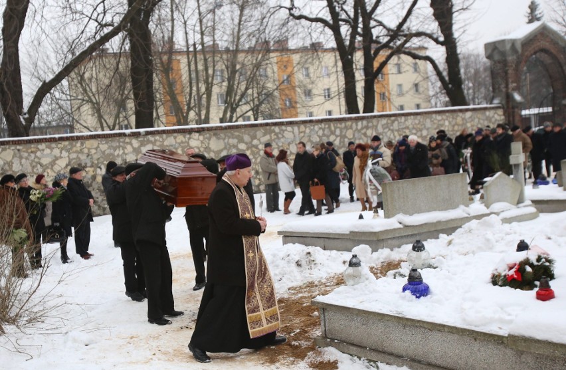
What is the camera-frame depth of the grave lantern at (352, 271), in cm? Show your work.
Opposite edges: (352, 254), (354, 285)
True size across the line of sight: about 28.5 cm
Apparent size = sqrt((354 - 352)^2 + (285 - 254)^2) = 31 px
Focal length: about 640 px
Distance = focal length * true size / apparent size = 640 * 28.5 / 31 = 588.4 cm
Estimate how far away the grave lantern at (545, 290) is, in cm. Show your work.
Opposite edges: (544, 276), (544, 301)
True size across the line of sight: about 18.3 cm
Apparent size = 301 - 276 = 25 px
Distance = focal length * true size / apparent size = 640 * 18.3 / 25 = 468.5 cm
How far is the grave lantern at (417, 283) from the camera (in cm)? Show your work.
Opposite edges: (407, 279), (430, 289)
True size across the line of sight: about 21.1 cm
Apparent size = sqrt((430 - 407)^2 + (289 - 279)^2) = 25 px
Distance = focal length * true size / apparent size = 640 * 21.1 / 25 = 540.2 cm
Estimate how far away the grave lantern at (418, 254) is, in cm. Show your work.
Opposite edges: (418, 239), (418, 269)
True size across the line of sight: about 30.3 cm
Apparent size = 269 - 239 = 30 px
Distance = focal length * true size / apparent size = 640 * 30.3 / 30 = 646.4 cm
